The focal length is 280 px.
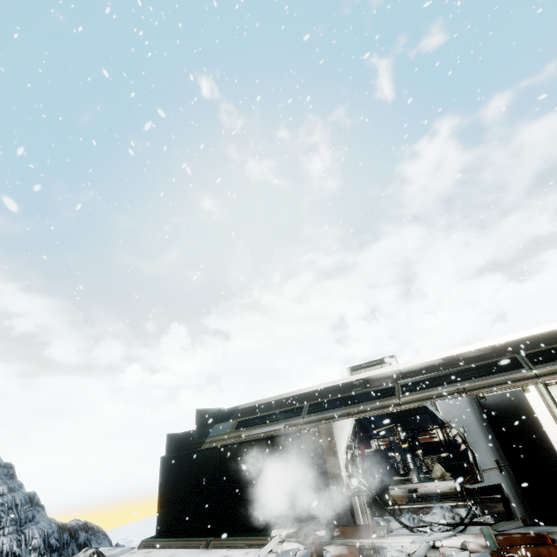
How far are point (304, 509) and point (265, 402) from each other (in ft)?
18.4

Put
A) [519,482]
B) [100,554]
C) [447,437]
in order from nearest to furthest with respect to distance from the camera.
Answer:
[519,482]
[100,554]
[447,437]

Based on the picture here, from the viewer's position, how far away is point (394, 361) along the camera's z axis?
14300 mm

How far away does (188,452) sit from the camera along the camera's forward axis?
39.4 ft

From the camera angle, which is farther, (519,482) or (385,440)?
(385,440)

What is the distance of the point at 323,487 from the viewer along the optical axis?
898cm

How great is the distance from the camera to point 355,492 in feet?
26.2

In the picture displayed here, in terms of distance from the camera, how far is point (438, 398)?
8.36m

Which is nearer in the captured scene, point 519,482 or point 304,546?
point 519,482

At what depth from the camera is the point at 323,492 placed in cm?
893

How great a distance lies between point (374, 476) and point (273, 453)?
9.53 meters

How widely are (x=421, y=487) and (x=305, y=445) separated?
22.9ft

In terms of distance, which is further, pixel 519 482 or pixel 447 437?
pixel 447 437

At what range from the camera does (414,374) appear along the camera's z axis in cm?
1066

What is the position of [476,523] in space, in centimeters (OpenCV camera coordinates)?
(486, 605, 692)

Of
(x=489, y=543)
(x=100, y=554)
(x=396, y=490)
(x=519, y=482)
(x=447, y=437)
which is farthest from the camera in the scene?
(x=447, y=437)

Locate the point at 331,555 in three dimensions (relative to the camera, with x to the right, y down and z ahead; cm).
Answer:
(130, 690, 697)

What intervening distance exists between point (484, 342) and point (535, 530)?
581 centimetres

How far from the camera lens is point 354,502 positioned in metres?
8.32

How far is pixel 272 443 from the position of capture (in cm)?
1019

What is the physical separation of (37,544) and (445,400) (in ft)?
48.7

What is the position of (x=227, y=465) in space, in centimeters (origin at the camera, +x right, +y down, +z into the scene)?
(-197, 726, 1082)

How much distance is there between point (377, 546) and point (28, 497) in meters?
14.0
